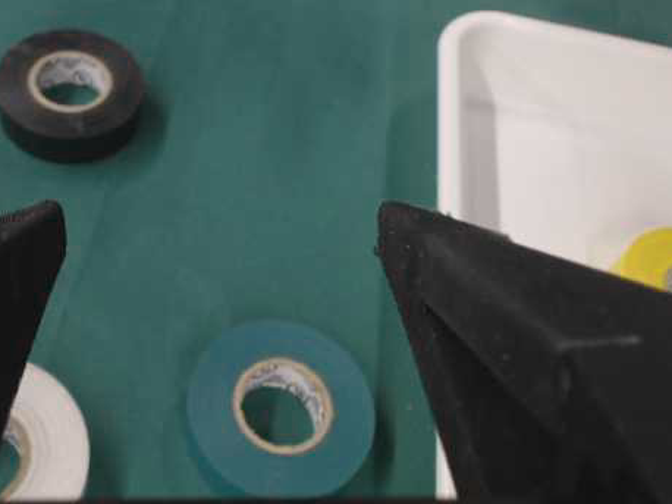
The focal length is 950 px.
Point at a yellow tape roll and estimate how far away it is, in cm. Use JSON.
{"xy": [666, 259], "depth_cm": 41.0}
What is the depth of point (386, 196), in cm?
43.2
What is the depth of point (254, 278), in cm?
39.5
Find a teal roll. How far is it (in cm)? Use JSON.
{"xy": [289, 357], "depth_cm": 36.1}
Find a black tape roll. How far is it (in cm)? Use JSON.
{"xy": [57, 131], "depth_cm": 40.1}
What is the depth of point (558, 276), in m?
0.107
